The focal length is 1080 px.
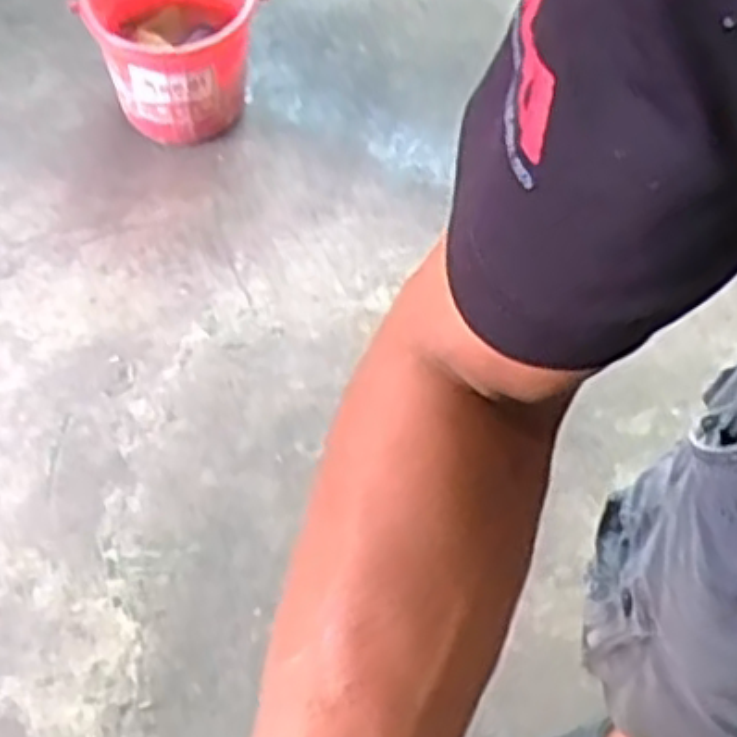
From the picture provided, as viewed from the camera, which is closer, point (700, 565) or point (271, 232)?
point (700, 565)

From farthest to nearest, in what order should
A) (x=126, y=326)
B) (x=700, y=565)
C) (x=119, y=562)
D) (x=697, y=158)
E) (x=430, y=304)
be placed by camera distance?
(x=126, y=326) > (x=119, y=562) > (x=700, y=565) > (x=430, y=304) > (x=697, y=158)

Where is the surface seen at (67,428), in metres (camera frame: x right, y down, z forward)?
(-0.389, 0.078, 1.390)

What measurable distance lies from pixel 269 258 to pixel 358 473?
1.226 meters

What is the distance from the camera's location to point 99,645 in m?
1.263

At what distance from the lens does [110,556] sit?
1.316 meters

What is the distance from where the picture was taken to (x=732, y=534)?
1.883 ft

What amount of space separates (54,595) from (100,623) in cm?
6.9

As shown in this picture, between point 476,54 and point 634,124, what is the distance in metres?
1.676

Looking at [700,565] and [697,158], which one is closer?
[697,158]

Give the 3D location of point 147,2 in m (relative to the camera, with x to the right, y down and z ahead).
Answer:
(-0.337, -0.558, 1.630)

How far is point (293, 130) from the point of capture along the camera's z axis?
166.8 cm

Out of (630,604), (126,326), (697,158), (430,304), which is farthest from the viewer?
(126,326)

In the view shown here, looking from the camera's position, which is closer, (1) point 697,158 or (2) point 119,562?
(1) point 697,158

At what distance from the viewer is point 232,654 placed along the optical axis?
49.94 inches

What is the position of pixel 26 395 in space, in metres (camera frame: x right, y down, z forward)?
(-0.449, 0.035, 1.411)

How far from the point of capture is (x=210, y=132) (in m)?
1.590

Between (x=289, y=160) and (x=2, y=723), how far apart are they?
2.877 feet

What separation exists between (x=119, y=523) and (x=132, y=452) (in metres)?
0.094

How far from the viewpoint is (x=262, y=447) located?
1.410m

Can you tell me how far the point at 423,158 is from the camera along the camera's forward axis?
5.135 feet

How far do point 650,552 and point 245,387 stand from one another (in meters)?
0.801

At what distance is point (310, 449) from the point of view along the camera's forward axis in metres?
1.414
